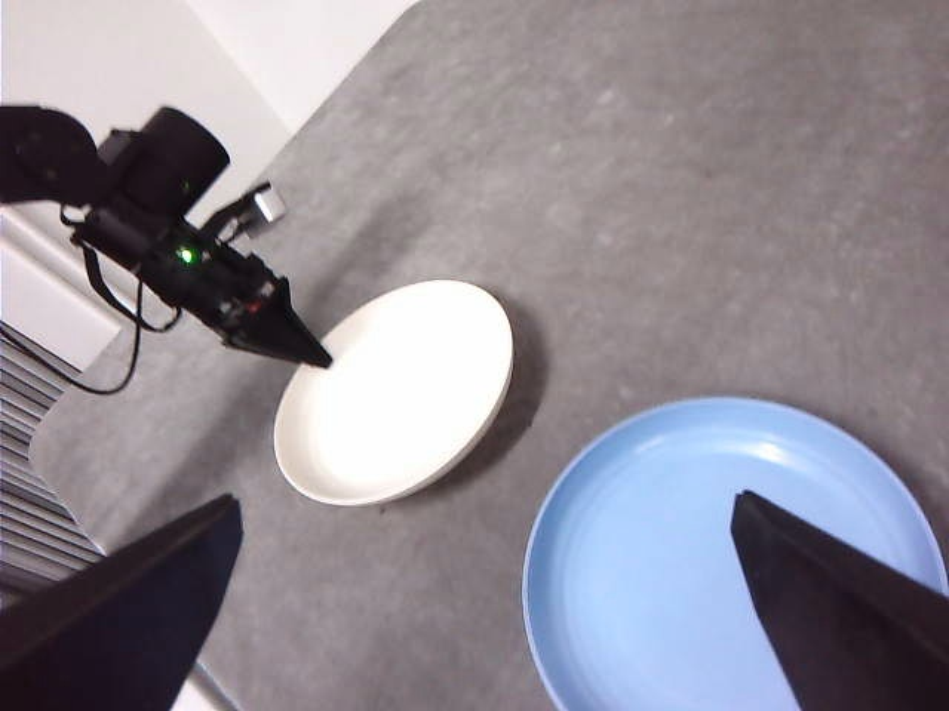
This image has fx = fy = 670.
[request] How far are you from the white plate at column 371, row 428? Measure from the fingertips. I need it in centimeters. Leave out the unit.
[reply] 38.6
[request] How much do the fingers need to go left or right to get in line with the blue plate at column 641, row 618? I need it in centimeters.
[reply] 8.1 to the right
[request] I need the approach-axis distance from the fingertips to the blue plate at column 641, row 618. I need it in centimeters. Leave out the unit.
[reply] 17.3
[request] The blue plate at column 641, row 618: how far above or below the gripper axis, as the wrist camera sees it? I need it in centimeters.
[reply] 18.5 down
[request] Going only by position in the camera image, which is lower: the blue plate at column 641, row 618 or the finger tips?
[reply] the blue plate at column 641, row 618
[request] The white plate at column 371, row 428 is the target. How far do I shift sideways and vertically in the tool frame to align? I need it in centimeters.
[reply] 8.6 to the left and 16.1 down
